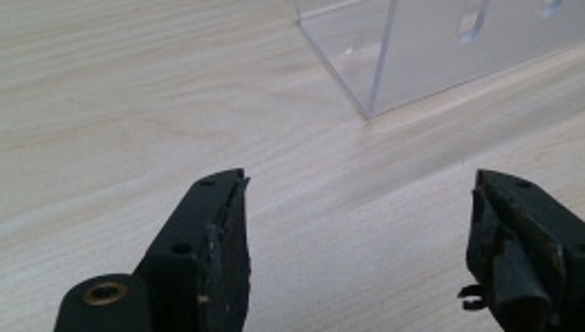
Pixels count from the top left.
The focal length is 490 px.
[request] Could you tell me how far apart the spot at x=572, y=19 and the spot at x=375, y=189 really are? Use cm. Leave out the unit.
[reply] 11.4
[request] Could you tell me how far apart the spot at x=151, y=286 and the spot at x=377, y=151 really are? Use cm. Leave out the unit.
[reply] 12.6
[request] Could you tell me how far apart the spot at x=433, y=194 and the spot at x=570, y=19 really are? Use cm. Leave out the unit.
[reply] 9.9
